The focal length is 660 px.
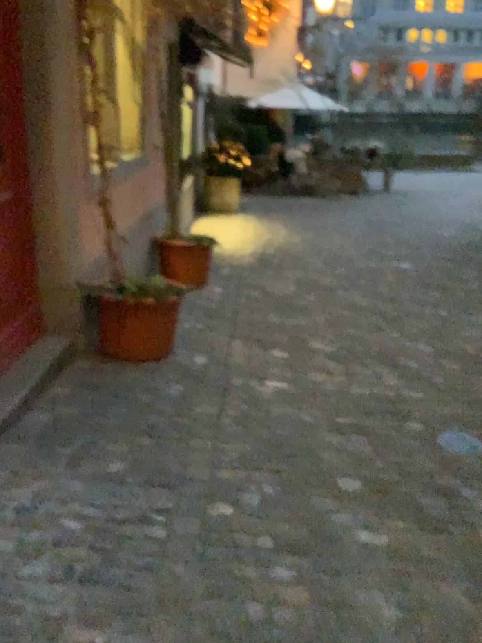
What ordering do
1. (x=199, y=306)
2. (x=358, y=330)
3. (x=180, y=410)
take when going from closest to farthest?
(x=180, y=410), (x=358, y=330), (x=199, y=306)

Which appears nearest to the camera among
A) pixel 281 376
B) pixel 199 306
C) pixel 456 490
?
pixel 456 490

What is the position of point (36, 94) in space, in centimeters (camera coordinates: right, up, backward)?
(-98, 109, -307)

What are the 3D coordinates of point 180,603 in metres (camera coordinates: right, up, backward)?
(-0.16, -0.74, -1.76)

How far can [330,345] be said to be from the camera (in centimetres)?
397

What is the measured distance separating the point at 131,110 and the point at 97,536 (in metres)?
3.48

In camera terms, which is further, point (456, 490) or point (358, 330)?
point (358, 330)

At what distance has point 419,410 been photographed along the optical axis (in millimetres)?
3098

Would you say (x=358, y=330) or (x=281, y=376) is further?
(x=358, y=330)

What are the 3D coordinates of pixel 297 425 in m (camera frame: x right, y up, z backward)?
(0.24, -0.45, -2.87)

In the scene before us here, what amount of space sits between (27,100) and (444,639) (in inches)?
108

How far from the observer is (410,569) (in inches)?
77.3

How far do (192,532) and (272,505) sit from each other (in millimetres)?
317

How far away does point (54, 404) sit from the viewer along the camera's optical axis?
2914mm

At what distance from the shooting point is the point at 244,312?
458 centimetres

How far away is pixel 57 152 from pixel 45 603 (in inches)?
86.1

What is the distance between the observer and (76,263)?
347cm

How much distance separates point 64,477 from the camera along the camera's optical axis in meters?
2.33

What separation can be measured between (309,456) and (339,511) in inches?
15.0

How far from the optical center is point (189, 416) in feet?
9.49

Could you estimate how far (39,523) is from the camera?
2.06 meters

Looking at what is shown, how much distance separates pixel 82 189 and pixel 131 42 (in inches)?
64.4

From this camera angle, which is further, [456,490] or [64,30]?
[64,30]
